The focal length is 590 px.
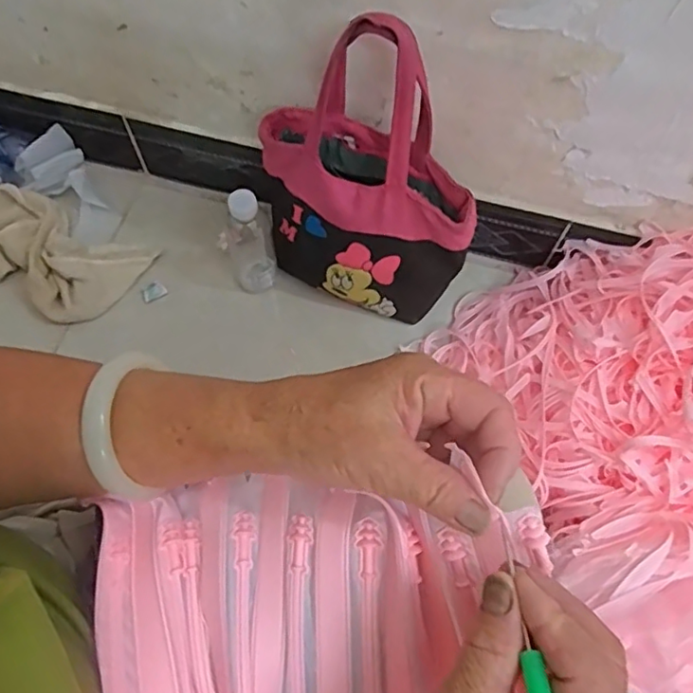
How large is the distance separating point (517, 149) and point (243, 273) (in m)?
0.386

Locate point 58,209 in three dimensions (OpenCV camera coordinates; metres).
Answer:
(-0.407, -0.194, 0.837)

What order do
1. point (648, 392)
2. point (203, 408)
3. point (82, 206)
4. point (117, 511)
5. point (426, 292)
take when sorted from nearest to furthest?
point (203, 408) < point (117, 511) < point (648, 392) < point (426, 292) < point (82, 206)

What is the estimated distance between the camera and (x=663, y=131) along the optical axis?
1.980 ft

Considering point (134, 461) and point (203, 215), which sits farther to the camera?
point (203, 215)

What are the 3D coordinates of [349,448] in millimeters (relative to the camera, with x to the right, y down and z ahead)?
(1, 41, 239)

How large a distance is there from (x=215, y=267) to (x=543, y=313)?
0.443 m

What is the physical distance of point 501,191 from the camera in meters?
0.740

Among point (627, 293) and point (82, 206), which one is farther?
point (82, 206)

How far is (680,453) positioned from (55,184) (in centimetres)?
85.3

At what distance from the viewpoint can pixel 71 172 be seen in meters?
0.829

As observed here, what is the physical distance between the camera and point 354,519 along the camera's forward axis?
28.6 centimetres

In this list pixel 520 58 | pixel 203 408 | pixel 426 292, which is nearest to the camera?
pixel 203 408

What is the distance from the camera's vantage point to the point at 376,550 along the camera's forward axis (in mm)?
280

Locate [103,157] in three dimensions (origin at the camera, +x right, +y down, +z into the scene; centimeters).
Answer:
(-35.1, -27.3, 85.9)

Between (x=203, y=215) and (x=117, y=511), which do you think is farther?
(x=203, y=215)

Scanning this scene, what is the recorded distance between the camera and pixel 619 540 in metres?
0.581

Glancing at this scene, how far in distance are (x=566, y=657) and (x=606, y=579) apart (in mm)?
412

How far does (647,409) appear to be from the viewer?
63.5cm

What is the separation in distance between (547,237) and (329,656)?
62.7cm

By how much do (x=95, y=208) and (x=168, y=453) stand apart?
684 mm

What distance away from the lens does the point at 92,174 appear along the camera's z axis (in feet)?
2.810

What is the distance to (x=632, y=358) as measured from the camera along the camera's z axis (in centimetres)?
65.9
